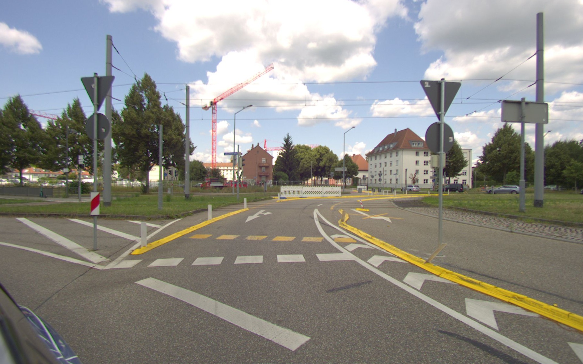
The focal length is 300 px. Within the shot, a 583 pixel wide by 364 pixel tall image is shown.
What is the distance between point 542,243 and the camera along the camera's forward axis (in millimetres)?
6238

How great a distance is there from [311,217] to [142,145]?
3198 cm

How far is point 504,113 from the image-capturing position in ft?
35.7

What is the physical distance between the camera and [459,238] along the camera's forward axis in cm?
689

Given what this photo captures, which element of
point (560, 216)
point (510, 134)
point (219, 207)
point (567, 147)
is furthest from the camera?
point (567, 147)

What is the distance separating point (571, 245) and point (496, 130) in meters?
58.7

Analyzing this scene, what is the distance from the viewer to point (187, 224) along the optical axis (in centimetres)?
988

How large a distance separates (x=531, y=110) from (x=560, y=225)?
484cm

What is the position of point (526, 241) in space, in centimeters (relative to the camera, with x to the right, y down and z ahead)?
(513, 127, 648)

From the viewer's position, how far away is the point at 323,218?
11124 millimetres

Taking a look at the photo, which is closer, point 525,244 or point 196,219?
point 525,244

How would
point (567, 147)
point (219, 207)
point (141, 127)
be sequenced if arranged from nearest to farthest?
point (219, 207) < point (141, 127) < point (567, 147)

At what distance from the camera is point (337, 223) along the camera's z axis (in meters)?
9.68

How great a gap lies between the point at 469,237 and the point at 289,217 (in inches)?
245

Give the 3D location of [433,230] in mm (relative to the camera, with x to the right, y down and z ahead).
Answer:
(3866, 1282, 8009)

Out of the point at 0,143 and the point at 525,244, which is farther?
the point at 0,143

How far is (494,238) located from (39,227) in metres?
13.1

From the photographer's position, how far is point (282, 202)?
22215 millimetres

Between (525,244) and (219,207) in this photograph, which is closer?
(525,244)

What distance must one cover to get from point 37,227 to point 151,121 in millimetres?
29292

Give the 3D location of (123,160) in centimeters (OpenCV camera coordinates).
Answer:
(-2168, -263, 4021)

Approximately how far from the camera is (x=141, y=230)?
8926 mm

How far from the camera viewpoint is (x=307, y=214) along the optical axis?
42.3ft
